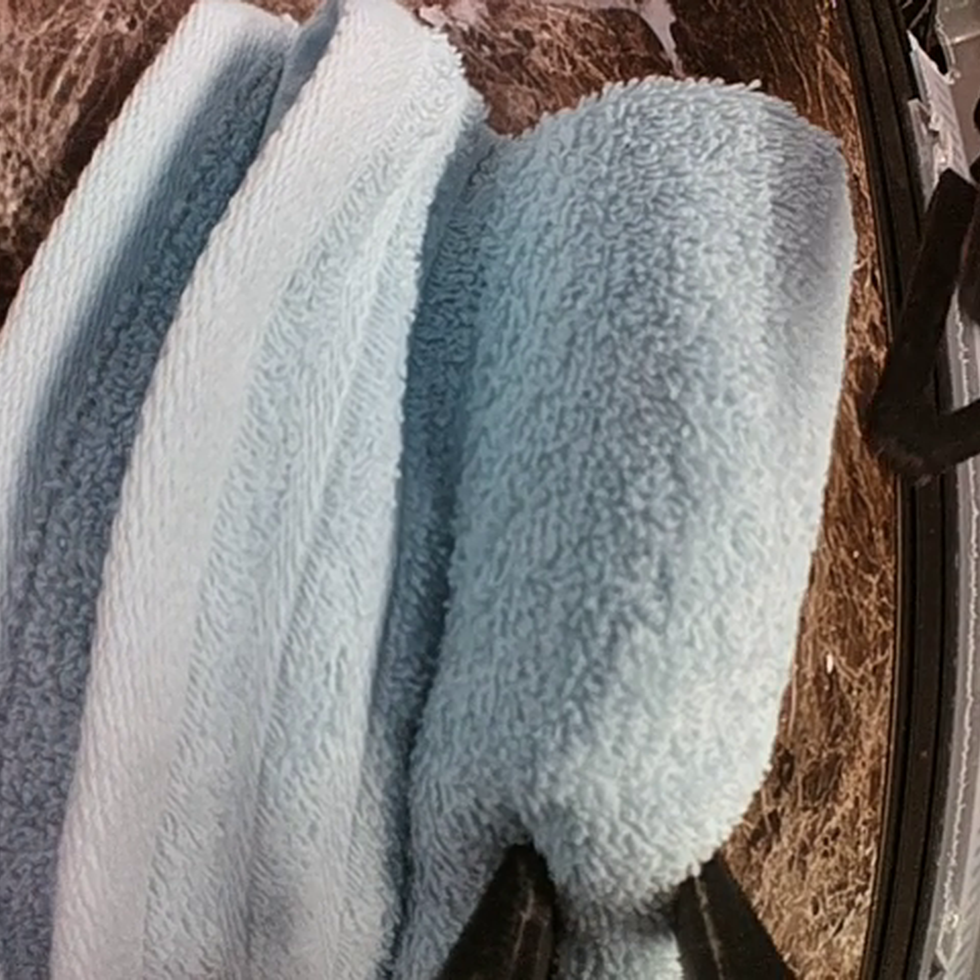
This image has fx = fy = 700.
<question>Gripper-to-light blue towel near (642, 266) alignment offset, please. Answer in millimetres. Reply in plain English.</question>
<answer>Needs 3 mm to the right and 79 mm up to point at the light blue towel near (642, 266).</answer>
